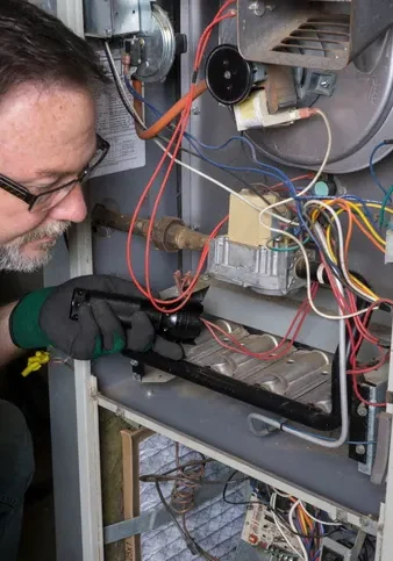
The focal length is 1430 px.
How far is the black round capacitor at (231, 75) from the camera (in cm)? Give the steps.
Endpoints: (228, 44), (228, 106)
True size ≈ 5.5 cm
Size in pixels = 106 - 44 = 62 px
Depth = focal length · true size / size in pixels = 1430 · 5.5 / 62 = 126.9 cm
